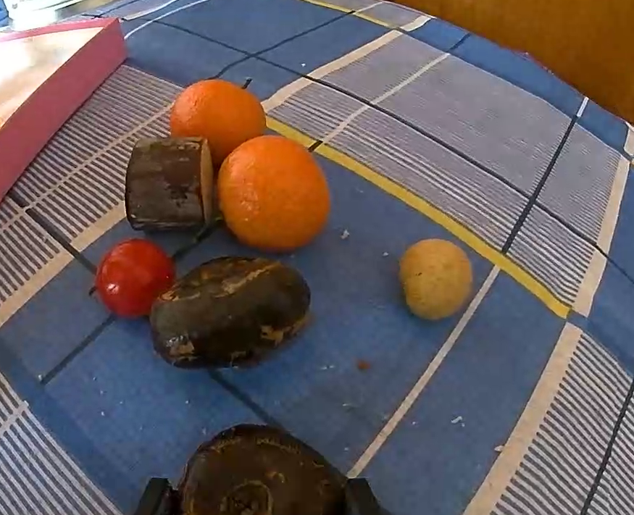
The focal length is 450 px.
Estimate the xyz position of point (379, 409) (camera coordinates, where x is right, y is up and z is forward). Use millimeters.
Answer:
(20, -47, 134)

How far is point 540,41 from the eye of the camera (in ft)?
1.02

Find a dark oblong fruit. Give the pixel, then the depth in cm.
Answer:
(230,312), 10.9 cm

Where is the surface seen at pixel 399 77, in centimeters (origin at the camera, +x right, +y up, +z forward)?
(5.2, 11.2, 25.3)

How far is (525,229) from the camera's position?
18.8 centimetres

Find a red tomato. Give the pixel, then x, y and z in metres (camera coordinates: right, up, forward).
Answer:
(134,276), at (-0.057, -0.004, 0.132)

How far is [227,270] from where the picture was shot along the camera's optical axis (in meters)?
0.12

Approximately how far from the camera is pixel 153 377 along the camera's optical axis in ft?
0.43

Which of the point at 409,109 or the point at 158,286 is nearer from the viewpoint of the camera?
the point at 158,286

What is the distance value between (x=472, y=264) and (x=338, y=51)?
17.1 centimetres

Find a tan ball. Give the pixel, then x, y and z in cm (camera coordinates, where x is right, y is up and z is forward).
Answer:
(435,278), at (3.9, -0.6, 14.6)

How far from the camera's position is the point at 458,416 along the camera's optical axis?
0.441ft

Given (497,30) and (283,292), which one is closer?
(283,292)

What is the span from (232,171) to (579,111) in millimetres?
250

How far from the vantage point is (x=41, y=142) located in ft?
0.62

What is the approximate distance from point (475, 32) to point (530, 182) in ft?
0.69

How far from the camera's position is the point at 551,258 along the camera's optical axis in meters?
0.18

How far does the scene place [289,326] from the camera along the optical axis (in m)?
0.12

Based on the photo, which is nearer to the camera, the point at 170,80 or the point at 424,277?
the point at 424,277

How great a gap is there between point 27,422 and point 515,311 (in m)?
0.18

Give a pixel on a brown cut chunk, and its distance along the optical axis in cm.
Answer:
(169, 184), 14.5 cm
